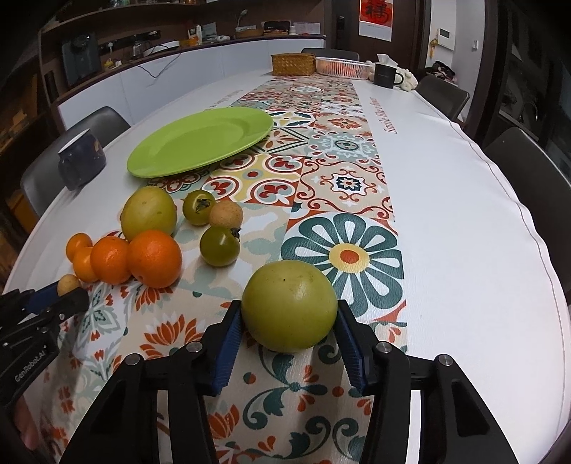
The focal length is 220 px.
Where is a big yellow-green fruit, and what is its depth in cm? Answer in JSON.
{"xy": [288, 298], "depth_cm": 9.1}
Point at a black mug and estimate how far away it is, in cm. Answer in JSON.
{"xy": [385, 74], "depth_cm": 58.4}
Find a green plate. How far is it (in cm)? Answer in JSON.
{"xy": [205, 137], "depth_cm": 28.3}
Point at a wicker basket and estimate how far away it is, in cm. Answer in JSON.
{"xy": [284, 63], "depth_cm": 65.1}
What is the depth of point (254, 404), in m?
0.10
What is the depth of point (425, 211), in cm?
18.7
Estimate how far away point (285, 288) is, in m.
0.09
